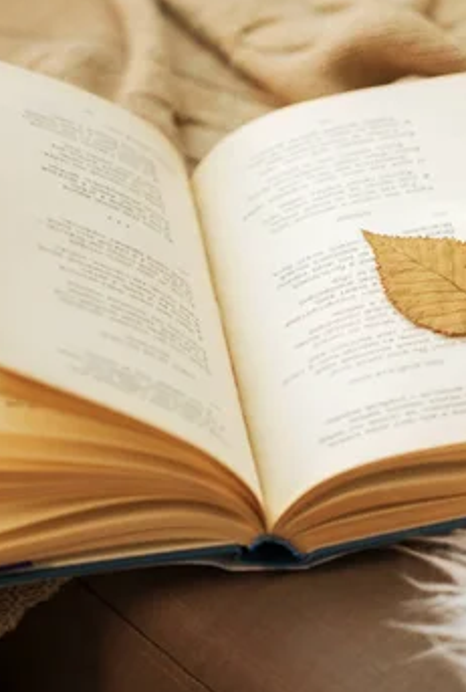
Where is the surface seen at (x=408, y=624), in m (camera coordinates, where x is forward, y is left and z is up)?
(0.62, -0.08, -0.13)

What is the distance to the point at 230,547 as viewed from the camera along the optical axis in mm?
616

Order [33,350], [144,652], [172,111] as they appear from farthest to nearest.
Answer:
[172,111] > [144,652] > [33,350]

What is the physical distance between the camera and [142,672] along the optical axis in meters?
0.66

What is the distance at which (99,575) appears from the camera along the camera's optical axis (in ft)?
2.19

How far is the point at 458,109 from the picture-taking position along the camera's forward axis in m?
0.74

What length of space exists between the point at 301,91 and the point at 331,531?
1.13ft

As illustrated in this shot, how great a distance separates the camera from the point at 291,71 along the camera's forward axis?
2.80 ft

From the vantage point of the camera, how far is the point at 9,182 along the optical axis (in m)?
0.63

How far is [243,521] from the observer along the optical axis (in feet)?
2.00

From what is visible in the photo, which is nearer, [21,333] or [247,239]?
[21,333]

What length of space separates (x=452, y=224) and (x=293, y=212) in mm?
86

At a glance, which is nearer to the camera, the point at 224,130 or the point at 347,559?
the point at 347,559

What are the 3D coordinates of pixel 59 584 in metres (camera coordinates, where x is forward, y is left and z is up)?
(0.66, 0.09, -0.12)

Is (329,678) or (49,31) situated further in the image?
(49,31)

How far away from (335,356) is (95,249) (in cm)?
13

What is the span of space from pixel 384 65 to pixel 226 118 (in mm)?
110

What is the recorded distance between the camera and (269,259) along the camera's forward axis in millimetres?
686

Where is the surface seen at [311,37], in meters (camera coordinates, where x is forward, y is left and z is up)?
(0.88, -0.05, 0.21)

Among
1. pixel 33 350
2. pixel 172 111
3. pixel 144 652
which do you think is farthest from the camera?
pixel 172 111

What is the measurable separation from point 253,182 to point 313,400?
15 centimetres

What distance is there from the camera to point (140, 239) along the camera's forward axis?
66cm

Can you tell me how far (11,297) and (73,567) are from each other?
0.13m
